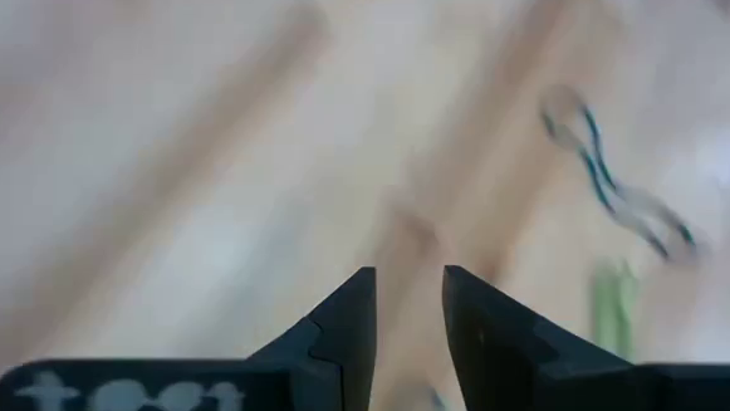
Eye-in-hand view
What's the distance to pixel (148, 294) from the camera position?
20.9 centimeters, roughly.
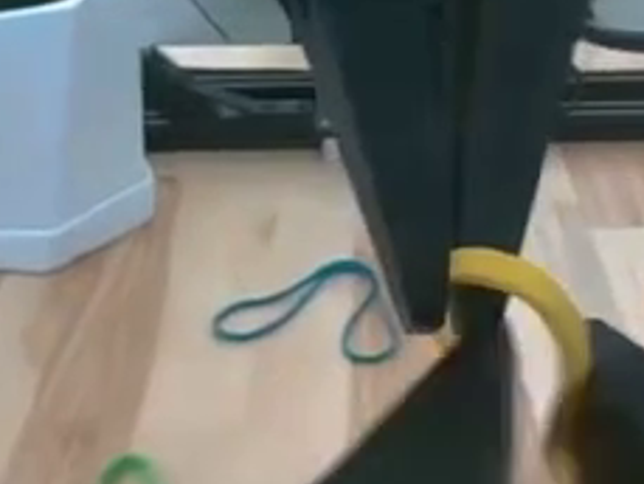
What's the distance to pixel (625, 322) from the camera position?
42.9 centimeters, roughly.
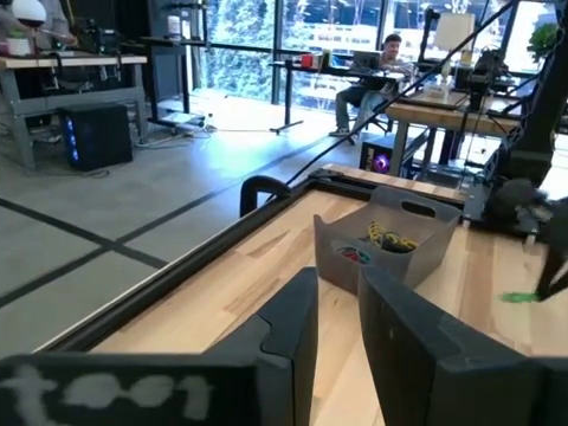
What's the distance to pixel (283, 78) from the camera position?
486.9 centimeters, roughly.
